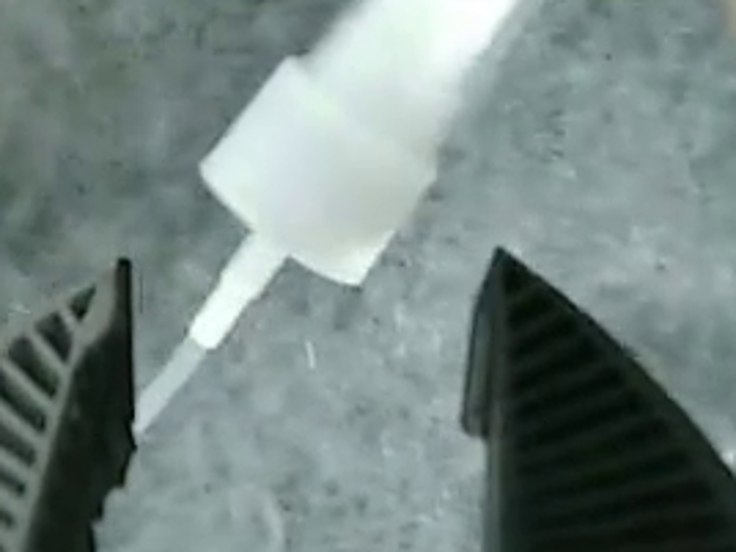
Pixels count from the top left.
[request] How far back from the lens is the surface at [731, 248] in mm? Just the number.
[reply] 152
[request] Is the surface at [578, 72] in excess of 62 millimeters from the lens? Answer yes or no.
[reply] yes
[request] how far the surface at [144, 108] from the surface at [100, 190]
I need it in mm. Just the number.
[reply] 12
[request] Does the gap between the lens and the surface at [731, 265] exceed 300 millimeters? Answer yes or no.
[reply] no
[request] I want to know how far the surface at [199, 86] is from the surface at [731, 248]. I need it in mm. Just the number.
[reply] 66
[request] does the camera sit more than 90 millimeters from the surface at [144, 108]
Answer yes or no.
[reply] yes
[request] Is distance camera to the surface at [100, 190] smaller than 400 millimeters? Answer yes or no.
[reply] yes
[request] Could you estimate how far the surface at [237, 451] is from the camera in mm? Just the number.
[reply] 164
